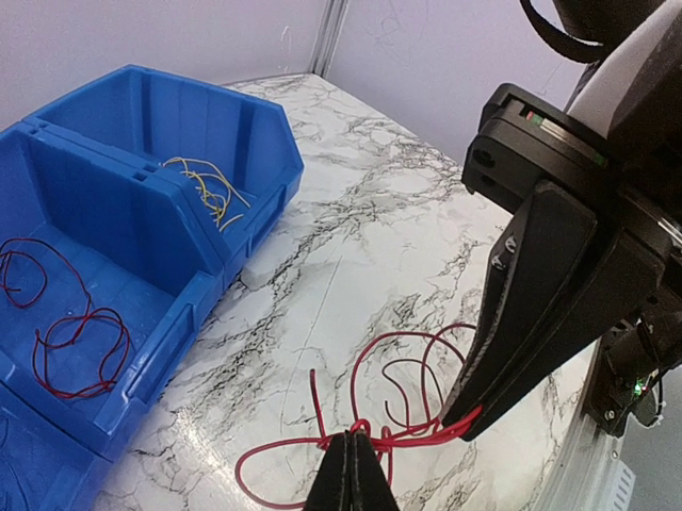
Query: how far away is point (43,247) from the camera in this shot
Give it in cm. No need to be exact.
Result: 26 centimeters.
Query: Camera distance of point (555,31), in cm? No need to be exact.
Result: 11 centimeters.
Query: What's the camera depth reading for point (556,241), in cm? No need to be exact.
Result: 9 centimeters.
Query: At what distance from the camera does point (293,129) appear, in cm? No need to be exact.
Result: 50 centimeters.
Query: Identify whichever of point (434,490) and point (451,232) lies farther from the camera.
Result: Point (451,232).
